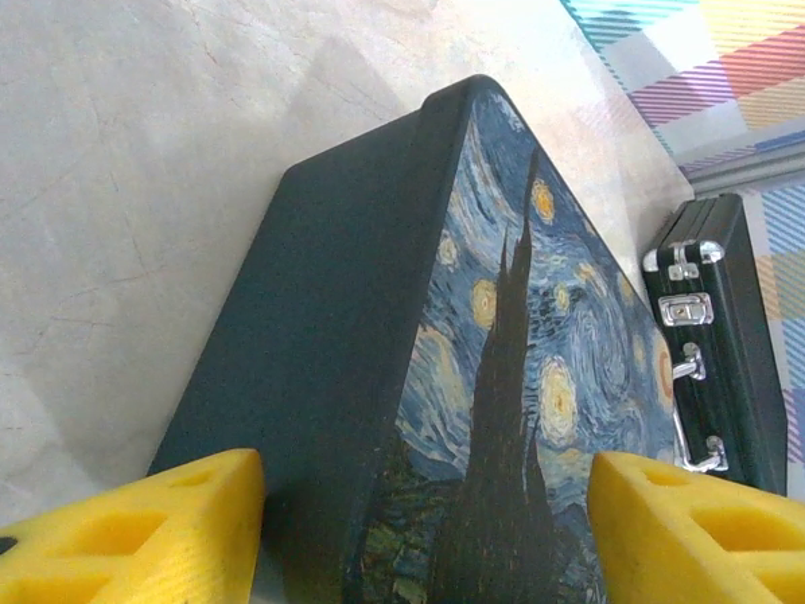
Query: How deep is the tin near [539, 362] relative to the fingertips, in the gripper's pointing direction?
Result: Roughly 4 cm ahead of the tips.
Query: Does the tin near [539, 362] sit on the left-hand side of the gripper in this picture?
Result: no
